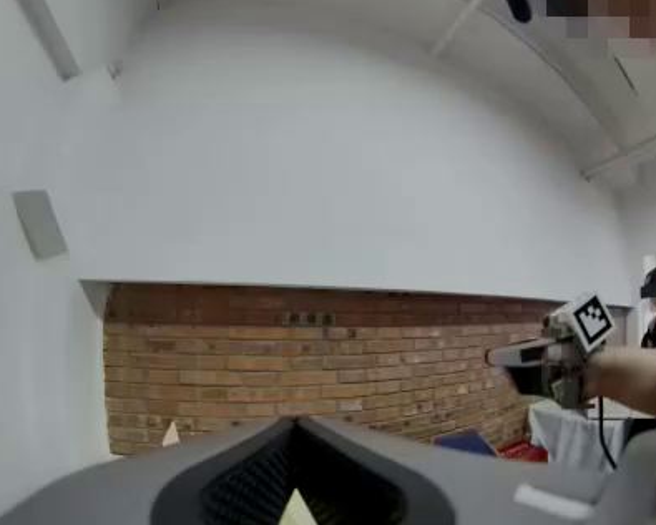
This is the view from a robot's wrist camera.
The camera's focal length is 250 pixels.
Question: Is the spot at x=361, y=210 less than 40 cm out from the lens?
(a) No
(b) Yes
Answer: (a) No

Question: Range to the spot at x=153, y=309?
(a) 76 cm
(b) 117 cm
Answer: (a) 76 cm

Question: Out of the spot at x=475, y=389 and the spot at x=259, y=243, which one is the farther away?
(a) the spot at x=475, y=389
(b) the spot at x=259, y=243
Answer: (a) the spot at x=475, y=389

